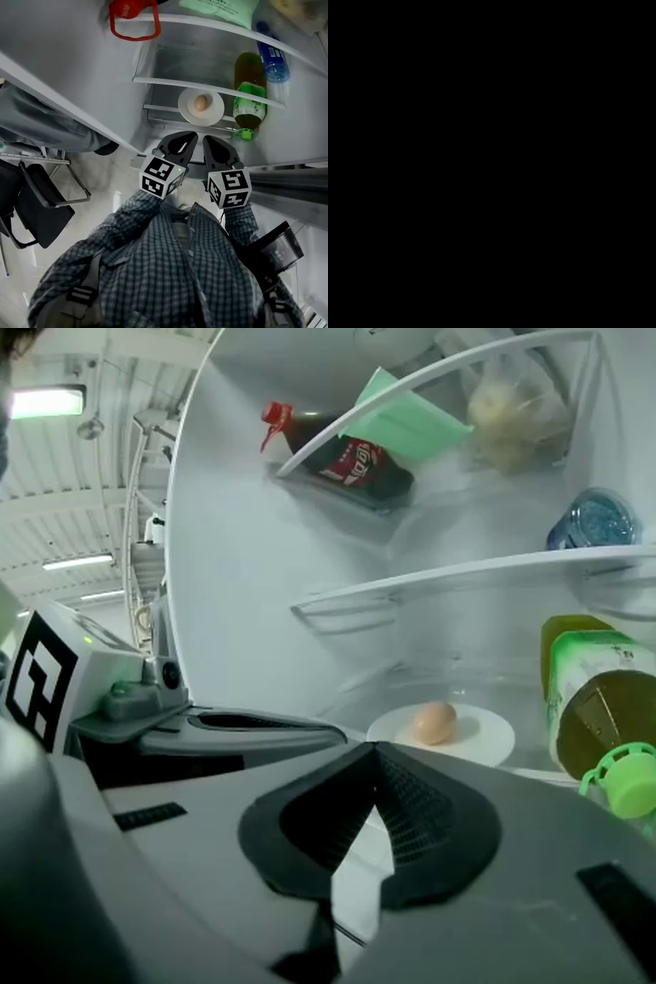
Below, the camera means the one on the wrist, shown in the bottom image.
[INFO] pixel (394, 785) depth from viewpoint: 84 millimeters
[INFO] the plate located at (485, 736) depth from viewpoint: 174 millimeters
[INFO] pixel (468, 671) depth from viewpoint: 375 millimeters
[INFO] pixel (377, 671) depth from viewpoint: 431 millimeters
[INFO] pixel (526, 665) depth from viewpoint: 288 millimeters
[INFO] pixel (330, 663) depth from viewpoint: 352 millimeters
